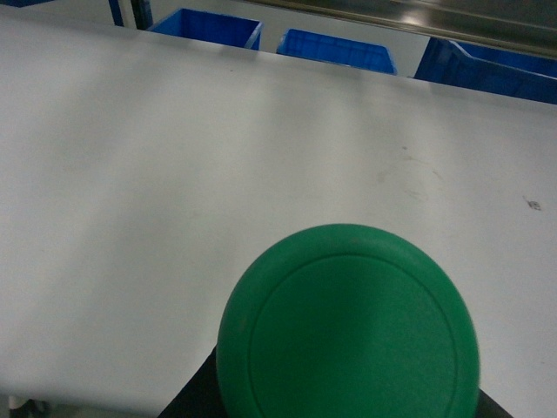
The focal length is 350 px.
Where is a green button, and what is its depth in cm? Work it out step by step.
Position in the image: (348, 325)
Edges: (221, 320), (472, 320)
Span in the image = 472 - 221 = 251 px
Actual span ≈ 5.2 cm
Distance from the camera = focal length * actual span / span in the image = 350 * 5.2 / 251 = 7.3 cm
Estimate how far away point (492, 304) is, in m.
0.302
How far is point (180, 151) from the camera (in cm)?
37.5
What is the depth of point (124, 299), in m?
0.263
